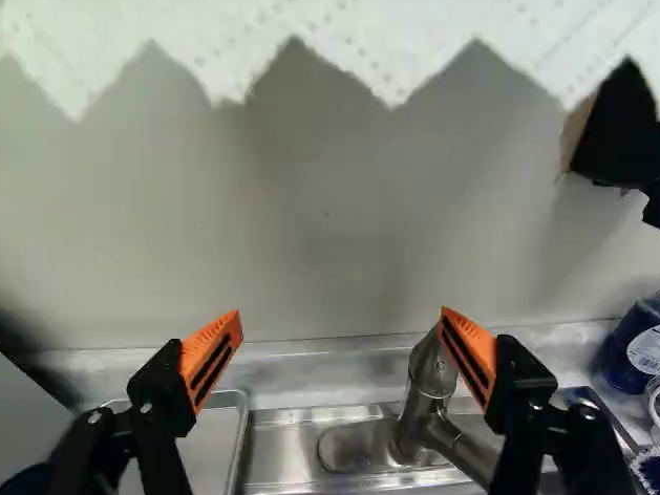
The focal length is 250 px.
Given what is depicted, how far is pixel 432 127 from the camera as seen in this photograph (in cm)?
22.6

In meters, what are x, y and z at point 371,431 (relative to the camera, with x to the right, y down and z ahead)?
(0.059, 0.261, 0.342)

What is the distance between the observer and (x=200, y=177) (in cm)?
24.6

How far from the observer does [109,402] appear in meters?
0.378

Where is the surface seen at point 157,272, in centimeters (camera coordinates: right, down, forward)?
(-20.6, 3.0, 30.5)

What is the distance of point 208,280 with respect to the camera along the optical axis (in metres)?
0.313

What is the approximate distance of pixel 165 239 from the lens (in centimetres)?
28.1

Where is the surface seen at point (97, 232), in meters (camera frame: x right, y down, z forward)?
(-0.251, -0.016, 0.275)

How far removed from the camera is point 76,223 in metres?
0.270

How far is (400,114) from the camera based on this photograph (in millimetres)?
221

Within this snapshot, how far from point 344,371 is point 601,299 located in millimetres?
400

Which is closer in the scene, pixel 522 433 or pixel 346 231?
pixel 522 433

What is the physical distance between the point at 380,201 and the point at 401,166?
40mm

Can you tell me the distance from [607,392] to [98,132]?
731 mm

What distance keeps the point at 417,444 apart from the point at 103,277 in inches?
16.73

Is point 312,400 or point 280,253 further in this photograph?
point 312,400

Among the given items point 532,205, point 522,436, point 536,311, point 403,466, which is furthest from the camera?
point 536,311

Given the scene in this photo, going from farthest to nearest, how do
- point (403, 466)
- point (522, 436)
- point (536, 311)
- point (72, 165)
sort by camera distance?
1. point (536, 311)
2. point (403, 466)
3. point (72, 165)
4. point (522, 436)

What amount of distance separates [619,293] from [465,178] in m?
0.335

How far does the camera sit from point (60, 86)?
0.204m

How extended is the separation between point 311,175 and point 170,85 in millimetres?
131

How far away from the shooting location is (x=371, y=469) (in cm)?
30.9

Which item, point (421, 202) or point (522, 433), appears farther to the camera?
point (421, 202)
